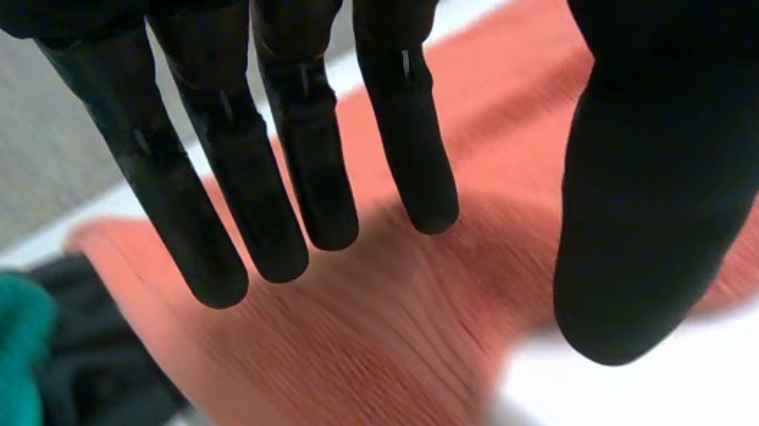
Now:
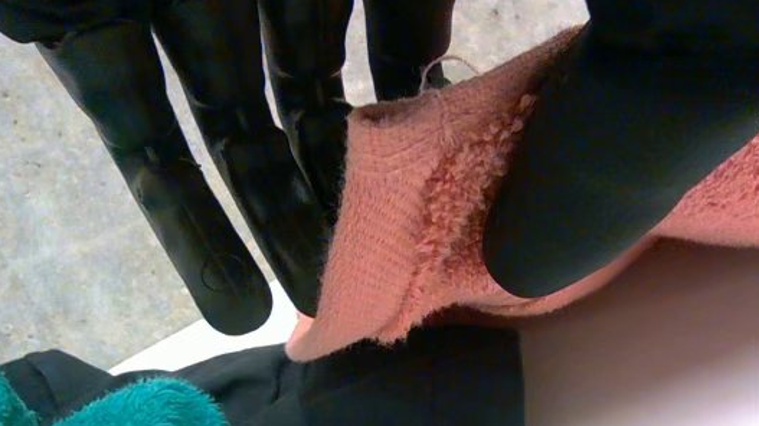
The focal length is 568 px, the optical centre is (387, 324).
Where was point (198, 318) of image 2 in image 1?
[57, 219]
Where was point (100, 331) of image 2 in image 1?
out of view
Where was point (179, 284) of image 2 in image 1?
[30, 184]
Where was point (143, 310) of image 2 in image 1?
out of view
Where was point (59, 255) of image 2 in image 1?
out of view
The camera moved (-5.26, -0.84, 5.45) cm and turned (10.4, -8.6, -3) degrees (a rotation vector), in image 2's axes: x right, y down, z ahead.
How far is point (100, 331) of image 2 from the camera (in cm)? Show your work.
In image 1: out of view, so can't triangulate
Depth ~ 57.7 cm
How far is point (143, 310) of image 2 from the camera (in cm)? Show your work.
In image 1: out of view, so can't triangulate
Depth ~ 58.6 cm
